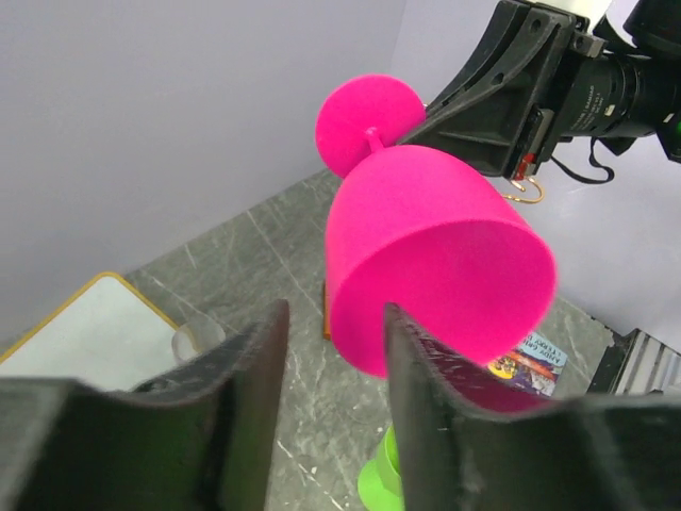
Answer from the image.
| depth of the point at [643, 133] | 12.0 inches |
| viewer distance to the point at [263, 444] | 4.0 inches |
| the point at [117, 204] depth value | 24.3 inches |
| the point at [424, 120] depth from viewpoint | 10.8 inches |
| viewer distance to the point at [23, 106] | 17.7 inches |
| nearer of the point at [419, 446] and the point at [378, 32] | The point at [419, 446] |
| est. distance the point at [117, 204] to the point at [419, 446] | 25.7 inches |
